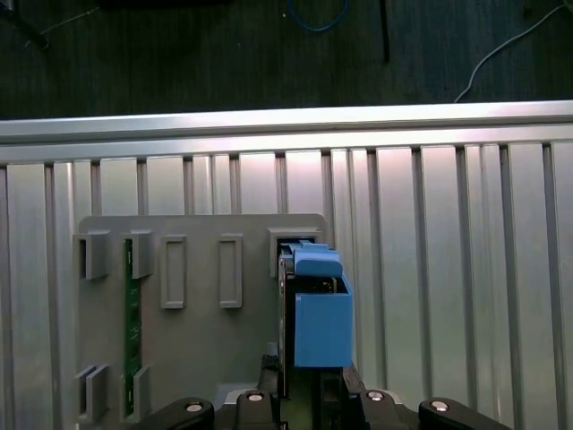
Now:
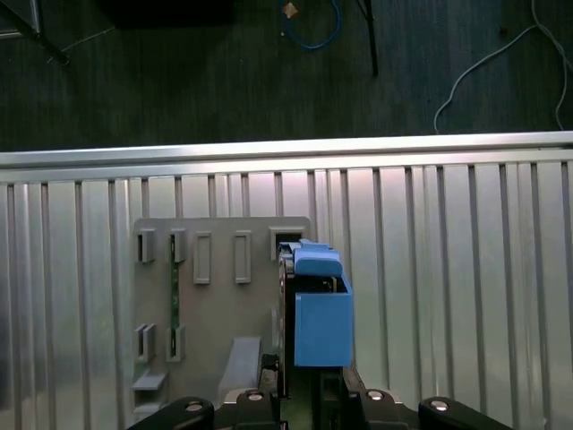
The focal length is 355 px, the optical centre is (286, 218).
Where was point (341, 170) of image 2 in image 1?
[368, 150]
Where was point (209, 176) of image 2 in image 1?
[184, 157]
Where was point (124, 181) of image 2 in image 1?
[67, 164]
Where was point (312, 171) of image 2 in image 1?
[328, 151]
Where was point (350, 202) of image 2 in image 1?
[381, 195]
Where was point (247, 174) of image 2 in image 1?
[238, 155]
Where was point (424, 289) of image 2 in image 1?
[483, 315]
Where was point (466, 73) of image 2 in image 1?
[486, 59]
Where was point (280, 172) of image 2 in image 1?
[284, 152]
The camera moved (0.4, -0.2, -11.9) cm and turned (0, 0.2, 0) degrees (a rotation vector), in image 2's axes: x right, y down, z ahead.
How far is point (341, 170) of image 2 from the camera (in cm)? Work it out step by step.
Same point in image 1: (368, 150)
Lens distortion: small
With the camera's turn undone = (368, 150) rotated by (0, -0.2, 0) degrees = (367, 150)
Shift in x = 367 - 341 = 26 px
Pixels from centre = 367 - 286 = 81 px
Depth = (focal length * move right - pixels from centre * move ahead) / shift = (355 * 0.4 - 81 * (-11.9)) / 26 = (142 - (-963.9)) / 26 = 1105.9 / 26 = 42.5 cm
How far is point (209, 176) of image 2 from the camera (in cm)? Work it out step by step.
Same point in image 1: (184, 157)
Lens distortion: small
With the camera's turn undone = (184, 157) rotated by (0, -0.2, 0) degrees = (183, 157)
Shift in x = 183 - 209 = -26 px
Pixels from centre = 183 - 286 = -103 px
Depth = (focal length * move right - pixels from centre * move ahead) / shift = (355 * 0.4 - (-103) * (-11.9)) / (-26) = (142 - 1225.7) / (-26) = -1083.7 / (-26) = 41.7 cm
